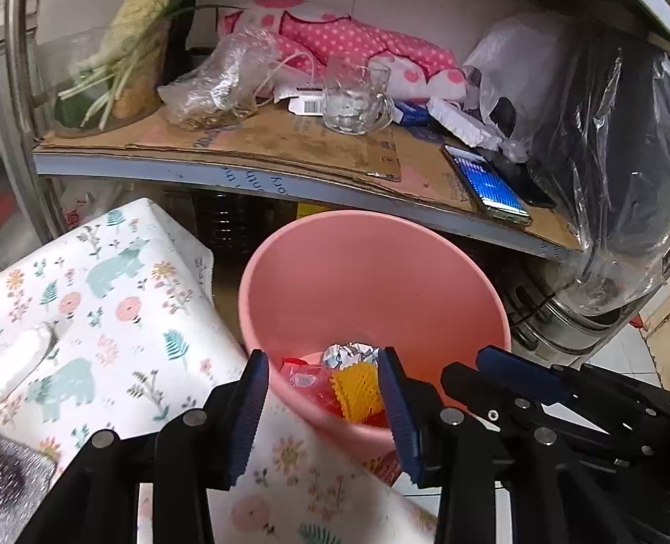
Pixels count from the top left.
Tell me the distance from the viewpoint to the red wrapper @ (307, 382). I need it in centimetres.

roughly 36.8 centimetres

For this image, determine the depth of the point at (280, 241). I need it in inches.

roughly 11.0 inches

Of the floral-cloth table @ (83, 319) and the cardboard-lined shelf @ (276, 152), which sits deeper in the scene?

the cardboard-lined shelf

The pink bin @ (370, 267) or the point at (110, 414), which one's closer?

the point at (110, 414)

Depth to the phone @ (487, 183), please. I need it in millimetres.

roughly 357 millimetres

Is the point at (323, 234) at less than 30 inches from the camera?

yes

